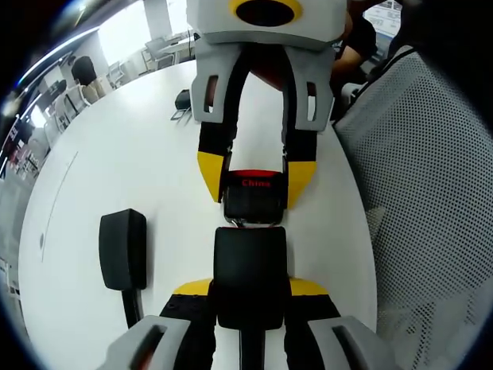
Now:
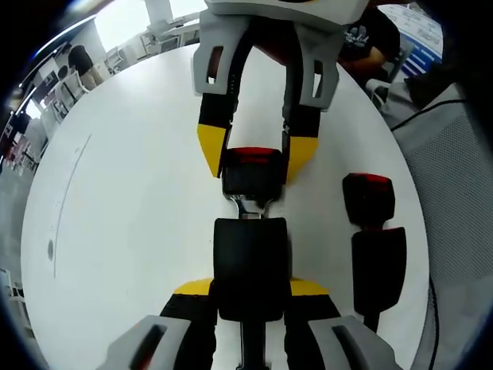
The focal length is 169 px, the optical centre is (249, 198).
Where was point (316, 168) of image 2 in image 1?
hidden
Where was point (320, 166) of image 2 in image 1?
hidden
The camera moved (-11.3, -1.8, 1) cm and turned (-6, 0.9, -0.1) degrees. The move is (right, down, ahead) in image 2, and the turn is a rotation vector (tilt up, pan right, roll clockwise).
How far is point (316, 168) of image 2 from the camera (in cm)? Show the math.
Same point in image 1: hidden, so can't triangulate
Depth: about 16.1 cm
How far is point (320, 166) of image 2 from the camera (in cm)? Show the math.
Same point in image 1: hidden, so can't triangulate
Depth: about 16.1 cm
